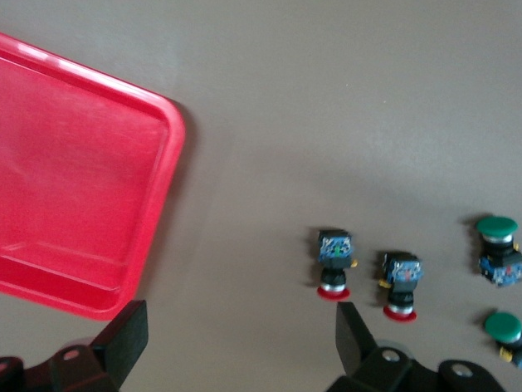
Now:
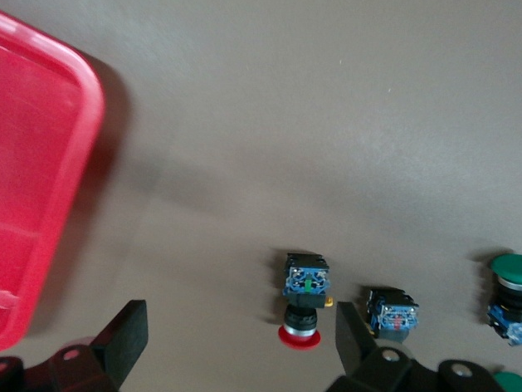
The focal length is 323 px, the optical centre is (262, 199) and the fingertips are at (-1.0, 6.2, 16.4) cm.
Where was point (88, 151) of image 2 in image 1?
[173, 168]
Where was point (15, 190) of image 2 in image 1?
[117, 200]
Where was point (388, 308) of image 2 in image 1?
[399, 265]
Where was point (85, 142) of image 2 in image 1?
[171, 161]
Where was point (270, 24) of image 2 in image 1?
[293, 63]
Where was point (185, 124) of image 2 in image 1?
[237, 140]
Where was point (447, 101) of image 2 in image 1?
[429, 105]
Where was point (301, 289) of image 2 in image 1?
[332, 254]
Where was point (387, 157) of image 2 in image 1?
[388, 150]
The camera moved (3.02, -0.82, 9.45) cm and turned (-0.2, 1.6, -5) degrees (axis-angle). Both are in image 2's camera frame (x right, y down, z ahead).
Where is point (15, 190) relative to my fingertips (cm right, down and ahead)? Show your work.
Same point in image 1: (117, 200)
Lens distortion: small
With the camera's turn undone = (117, 200) rotated by (0.2, -1.6, 5) degrees = (107, 186)
Parallax in x = 107 − 15 = 92 px
Pixels from centre = 107 − 262 = -155 px
Depth = (focal length × move right − pixels from centre × move ahead) / parallax = (323 × 3.02 − (-155) × 9.45) / 92 = (975.46 − (-1464.75)) / 92 = 2440.21 / 92 = 26.5 cm
Right of the camera ≈ -20.5 cm
Down from the camera ≈ -0.7 cm
Offset = (right, down, depth) − fingertips = (-20.5, -0.7, 26.5) − (-1.0, 6.2, 16.4) = (-19.5, -6.9, 10.1) cm
Between the fingers? no
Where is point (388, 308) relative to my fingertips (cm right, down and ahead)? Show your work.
Same point in image 1: (399, 265)
Lens distortion: small
With the camera's turn undone = (399, 265) rotated by (0.2, -1.6, 5) degrees = (382, 274)
Parallax in y = 274 − 308 = -34 px
Pixels from centre = 274 − 199 = 75 px
Depth = (focal length × move down − pixels from centre × move ahead) / parallax = (323 × (-0.82) − 75 × 9.45) / (-34) = (-264.86 − 708.75) / (-34) = -973.61 / (-34) = 28.6 cm
Right of the camera ≈ 11.3 cm
Down from the camera ≈ 9.7 cm
Offset = (right, down, depth) − fingertips = (11.3, 9.7, 28.6) − (-1.0, 6.2, 16.4) = (12.3, 3.5, 12.2) cm
Between the fingers? no
